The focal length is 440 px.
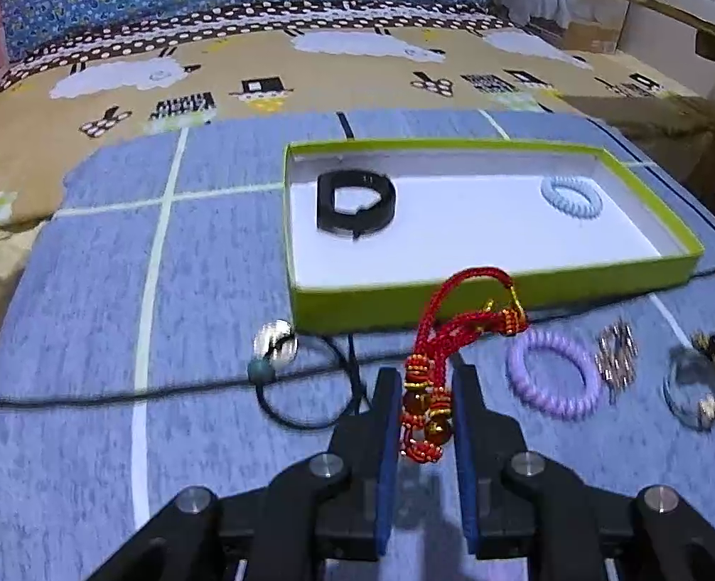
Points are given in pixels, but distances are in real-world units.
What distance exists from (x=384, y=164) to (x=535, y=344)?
0.594 ft

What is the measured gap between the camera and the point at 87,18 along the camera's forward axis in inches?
36.95

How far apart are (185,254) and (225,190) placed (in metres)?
0.074

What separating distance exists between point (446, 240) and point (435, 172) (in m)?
0.082

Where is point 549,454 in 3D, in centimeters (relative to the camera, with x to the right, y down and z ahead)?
(8.4, 7.6, 17.4)

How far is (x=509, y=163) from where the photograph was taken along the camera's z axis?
1.109 ft

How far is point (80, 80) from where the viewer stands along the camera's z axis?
0.719 m

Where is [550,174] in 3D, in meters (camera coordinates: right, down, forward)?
(0.168, -0.102, 0.349)

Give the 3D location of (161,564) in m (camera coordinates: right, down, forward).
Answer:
(-0.035, 0.046, 0.059)

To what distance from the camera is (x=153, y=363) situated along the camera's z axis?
0.205 m

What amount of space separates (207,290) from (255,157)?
0.510 ft

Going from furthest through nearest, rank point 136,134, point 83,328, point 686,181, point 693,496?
point 686,181
point 136,134
point 83,328
point 693,496

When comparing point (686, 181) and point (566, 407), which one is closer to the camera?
point (566, 407)

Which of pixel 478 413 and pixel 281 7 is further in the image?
pixel 281 7

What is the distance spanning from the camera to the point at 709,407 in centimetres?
17.2

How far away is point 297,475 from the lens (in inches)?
3.09

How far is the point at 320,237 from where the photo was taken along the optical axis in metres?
0.278

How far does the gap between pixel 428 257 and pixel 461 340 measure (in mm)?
140

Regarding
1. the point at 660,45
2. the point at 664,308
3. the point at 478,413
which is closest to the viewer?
the point at 478,413

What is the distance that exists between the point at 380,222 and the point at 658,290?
20.1 centimetres

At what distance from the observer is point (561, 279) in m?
0.220

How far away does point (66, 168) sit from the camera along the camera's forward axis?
0.454m

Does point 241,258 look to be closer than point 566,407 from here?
No
